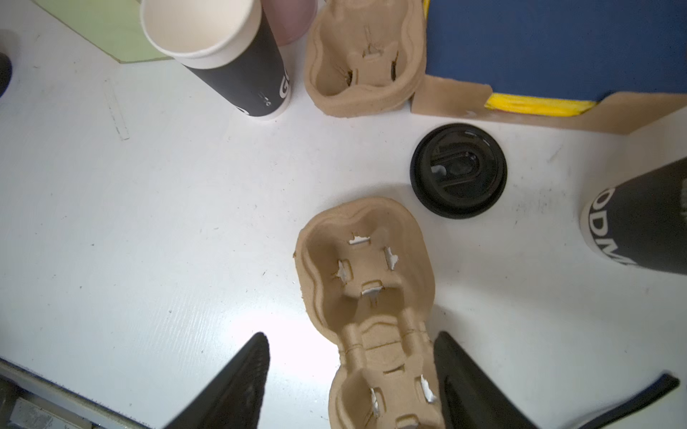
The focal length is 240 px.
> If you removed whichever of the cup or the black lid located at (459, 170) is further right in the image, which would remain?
the cup
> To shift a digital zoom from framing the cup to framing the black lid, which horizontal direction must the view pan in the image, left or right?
right
